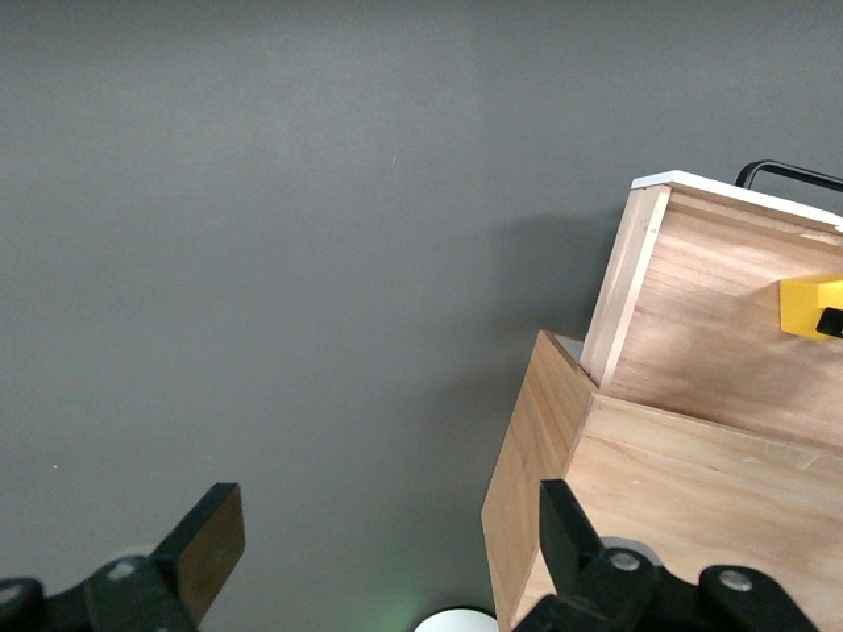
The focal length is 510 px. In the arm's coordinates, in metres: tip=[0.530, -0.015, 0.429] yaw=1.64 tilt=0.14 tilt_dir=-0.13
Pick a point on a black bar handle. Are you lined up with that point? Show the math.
Black bar handle: pixel (777, 167)
Going straight down, the gripper lands at: (427, 291)
Error right in the image ~ 0.299 m
Error up in the image ~ 0.126 m
Image right, in the arm's axes = (cos(yaw), sin(yaw)) = (cos(1.64), sin(1.64)) = (-0.069, 0.998)
Image up, in the arm's axes = (-sin(yaw), cos(yaw)) = (-0.998, -0.069)
Move = error right * image right + error up * image up = 0.299 * (-0.069, 0.998) + 0.126 * (-0.998, -0.069) = (-0.146, 0.290) m
Target = tip + move = (0.530, -0.015) + (-0.146, 0.290) = (0.384, 0.275) m
Distance to move = sqrt((-0.146)**2 + 0.290**2) = 0.325 m
Lined up (within 0.02 m)? 0.325 >= 0.02, so no
